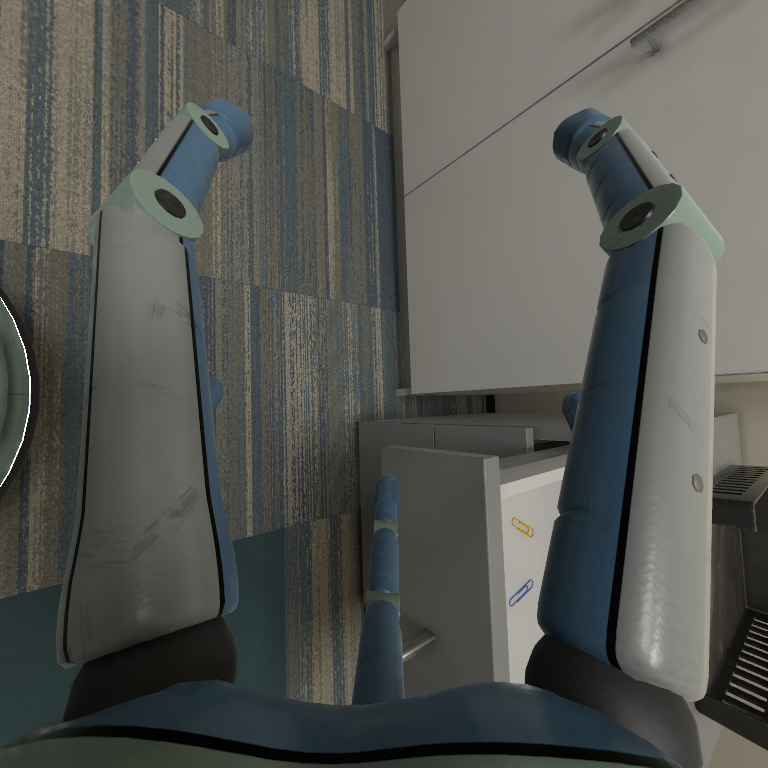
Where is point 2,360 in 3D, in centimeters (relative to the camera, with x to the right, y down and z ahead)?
(-34.8, -2.1, 32.7)

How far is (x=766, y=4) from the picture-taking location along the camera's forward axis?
1.356ft

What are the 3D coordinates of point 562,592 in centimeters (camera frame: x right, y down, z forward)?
(1.9, 2.2, 3.9)

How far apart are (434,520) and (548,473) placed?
0.453 ft

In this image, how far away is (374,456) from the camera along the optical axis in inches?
30.48

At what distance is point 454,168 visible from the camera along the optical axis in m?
0.78

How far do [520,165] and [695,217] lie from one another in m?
0.73

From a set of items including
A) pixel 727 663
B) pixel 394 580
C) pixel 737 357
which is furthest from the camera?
pixel 727 663

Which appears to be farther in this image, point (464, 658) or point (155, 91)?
point (155, 91)

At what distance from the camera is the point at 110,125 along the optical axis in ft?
1.98

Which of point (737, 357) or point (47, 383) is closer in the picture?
point (737, 357)

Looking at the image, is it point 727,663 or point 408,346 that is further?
point 408,346

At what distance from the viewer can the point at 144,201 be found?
0.06 meters

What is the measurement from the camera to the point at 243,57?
2.472ft

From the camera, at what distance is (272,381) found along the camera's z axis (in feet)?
2.45

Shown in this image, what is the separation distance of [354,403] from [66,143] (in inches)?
26.63

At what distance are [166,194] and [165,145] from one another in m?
0.02

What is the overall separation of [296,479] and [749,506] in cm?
69.6

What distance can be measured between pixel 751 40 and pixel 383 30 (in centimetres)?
94.3

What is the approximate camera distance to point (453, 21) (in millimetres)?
783

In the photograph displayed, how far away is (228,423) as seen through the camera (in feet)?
2.25

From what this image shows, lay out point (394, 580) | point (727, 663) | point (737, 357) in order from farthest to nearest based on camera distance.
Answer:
point (727, 663) > point (737, 357) > point (394, 580)

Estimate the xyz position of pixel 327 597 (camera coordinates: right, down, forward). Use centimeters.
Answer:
(-12.5, 47.1, 79.1)
